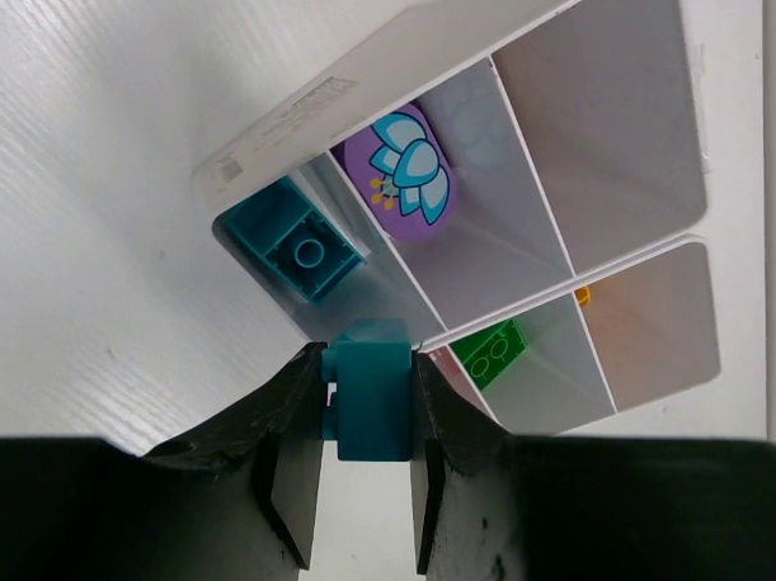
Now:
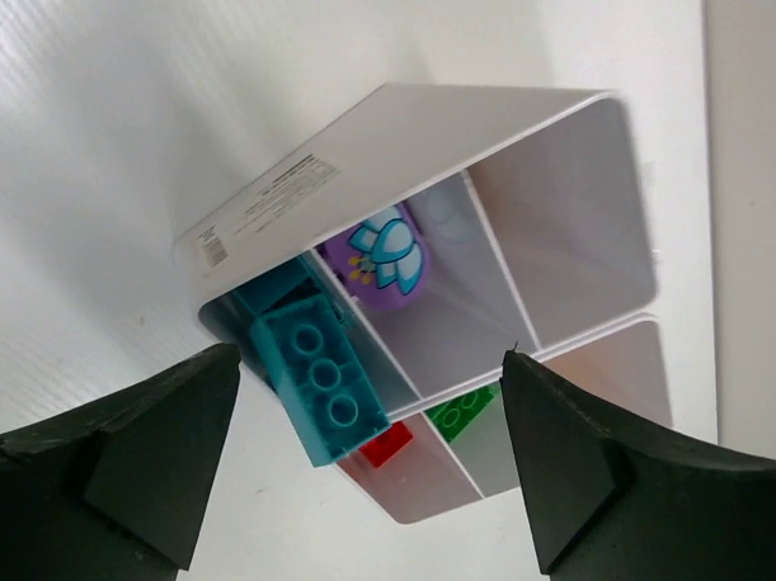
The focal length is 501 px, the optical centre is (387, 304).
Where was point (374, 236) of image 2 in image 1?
[396, 157]
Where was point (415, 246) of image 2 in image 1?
[441, 171]
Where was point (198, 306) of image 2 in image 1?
[212, 219]
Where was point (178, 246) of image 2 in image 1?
[196, 176]
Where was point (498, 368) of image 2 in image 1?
[530, 297]
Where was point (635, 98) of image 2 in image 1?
hidden
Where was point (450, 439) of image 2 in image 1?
[480, 388]
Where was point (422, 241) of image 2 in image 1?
[448, 166]
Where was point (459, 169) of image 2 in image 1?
[487, 54]
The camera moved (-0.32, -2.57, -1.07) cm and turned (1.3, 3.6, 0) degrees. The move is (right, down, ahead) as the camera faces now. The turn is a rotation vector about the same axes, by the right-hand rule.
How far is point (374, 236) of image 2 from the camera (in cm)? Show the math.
Same point in image 1: (396, 157)
Lens distortion: small
With the camera's turn undone = (396, 157) rotated by (-1.3, -3.6, 0) degrees = (365, 169)
Shift in y = 169 - 236 = -67 px
Pixels from centre = 169 - 304 = -135 px
Depth = (focal length * move down - pixels from centre * move ahead) / shift = (501 * (-2.57) - (-135) * (-1.07)) / (-67) = (-1287.57 - 144.45) / (-67) = -1432.02 / (-67) = 21.4 cm
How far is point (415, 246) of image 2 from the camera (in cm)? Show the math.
Same point in image 1: (441, 171)
Lens distortion: small
With the camera's turn undone = (441, 171) rotated by (-1.3, -3.6, 0) degrees = (409, 184)
Shift in y = 184 - 246 = -62 px
Pixels from centre = 184 - 304 = -120 px
Depth = (focal length * move down - pixels from centre * move ahead) / shift = (501 * (-2.57) - (-120) * (-1.07)) / (-62) = (-1287.57 - 128.4) / (-62) = -1415.97 / (-62) = 22.8 cm
